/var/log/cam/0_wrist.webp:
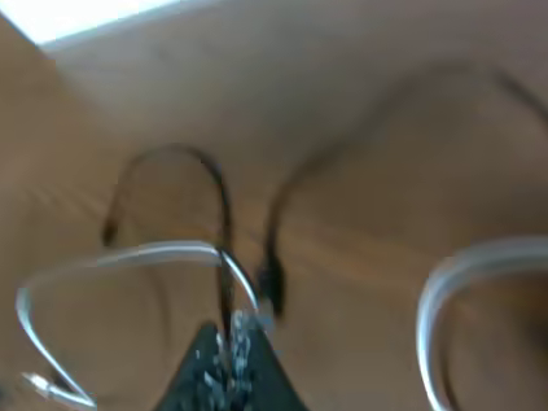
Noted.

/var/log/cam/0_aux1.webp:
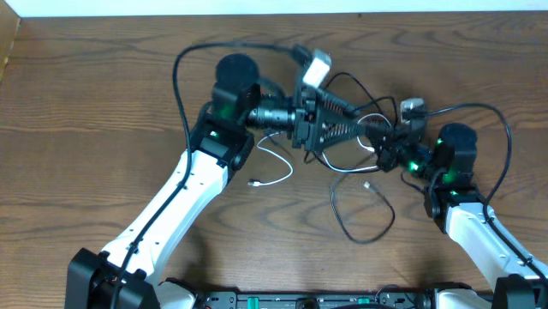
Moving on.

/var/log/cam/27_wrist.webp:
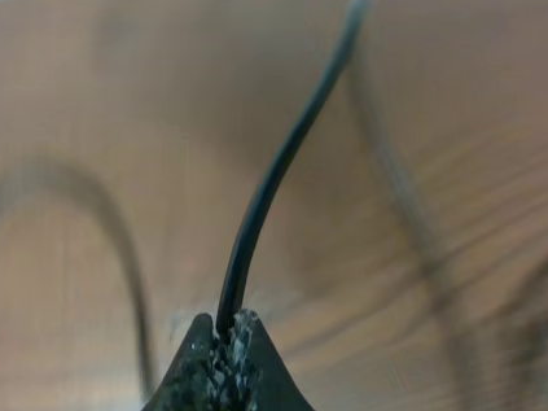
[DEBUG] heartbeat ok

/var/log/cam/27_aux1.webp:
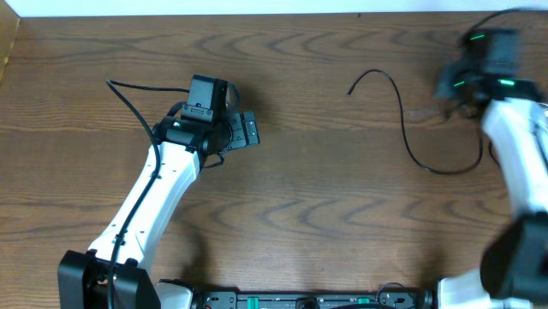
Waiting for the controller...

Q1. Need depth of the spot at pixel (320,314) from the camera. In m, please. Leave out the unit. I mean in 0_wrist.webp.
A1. 0.255

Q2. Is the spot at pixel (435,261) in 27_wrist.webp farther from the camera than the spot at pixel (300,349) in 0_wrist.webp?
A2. Yes.

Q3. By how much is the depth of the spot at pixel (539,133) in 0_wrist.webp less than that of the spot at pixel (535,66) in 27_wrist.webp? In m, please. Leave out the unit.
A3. 0.059

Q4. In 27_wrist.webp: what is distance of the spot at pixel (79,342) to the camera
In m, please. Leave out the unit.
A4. 0.264

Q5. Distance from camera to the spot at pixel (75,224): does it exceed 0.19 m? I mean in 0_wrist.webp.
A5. Yes.

